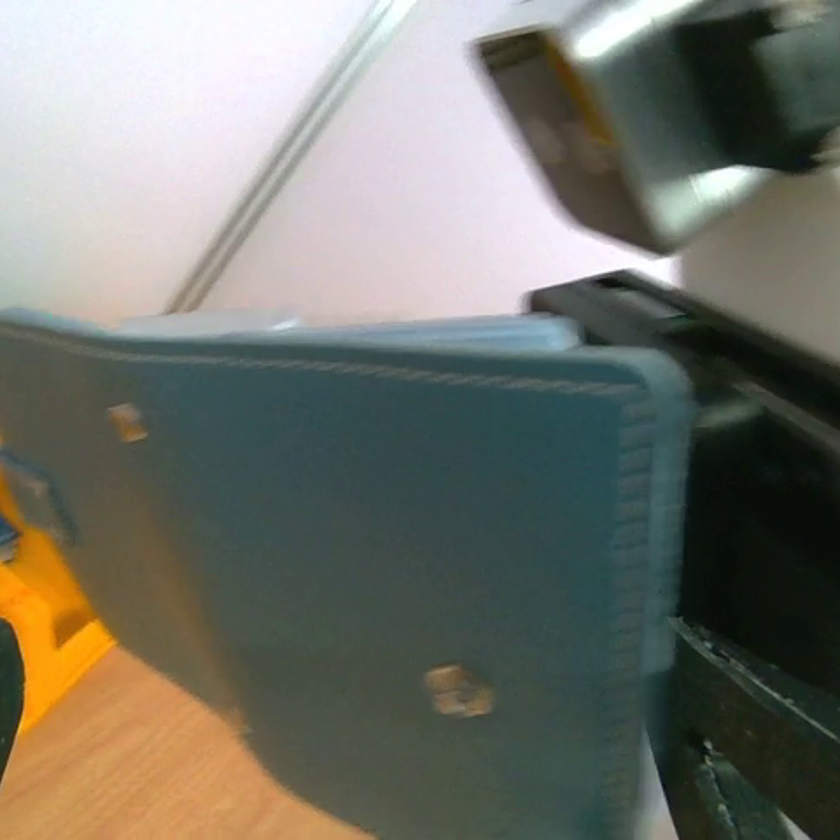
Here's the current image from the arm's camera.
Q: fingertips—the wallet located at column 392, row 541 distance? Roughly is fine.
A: 2 cm
